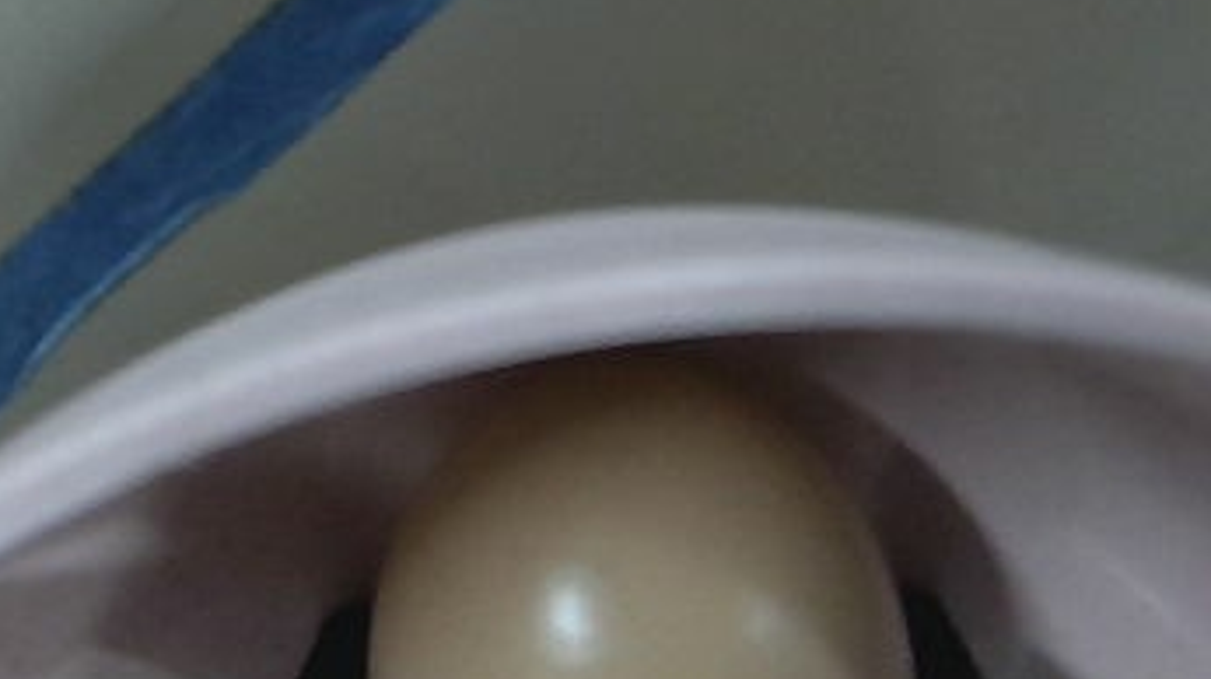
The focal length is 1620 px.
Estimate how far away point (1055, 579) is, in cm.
15.8
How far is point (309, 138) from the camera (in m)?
0.14
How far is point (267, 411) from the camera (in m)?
0.14
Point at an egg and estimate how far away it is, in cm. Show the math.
Position in the image: (642, 652)
Edge pixels: (372, 652), (904, 652)
Apparent size = 904 - 372 = 532 px
Real size ≈ 4.2 cm
Distance from the camera = focal length · real size / apparent size = 1620 · 4.2 / 532 = 12.8 cm
